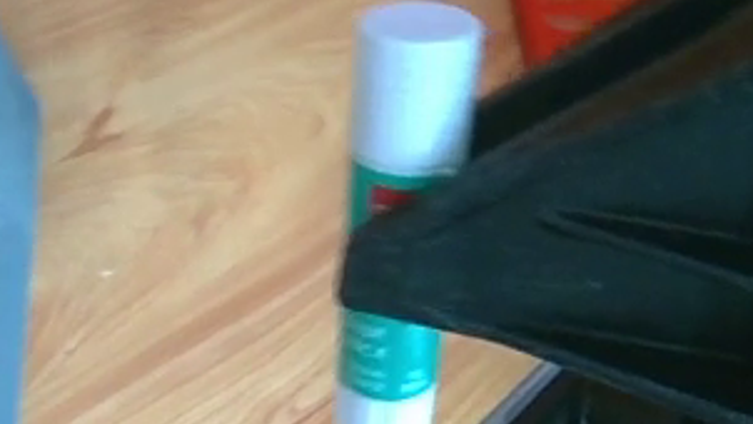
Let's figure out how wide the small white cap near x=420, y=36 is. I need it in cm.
1.9 cm
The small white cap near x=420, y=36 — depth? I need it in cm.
16.6 cm
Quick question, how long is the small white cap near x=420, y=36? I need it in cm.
2.7 cm
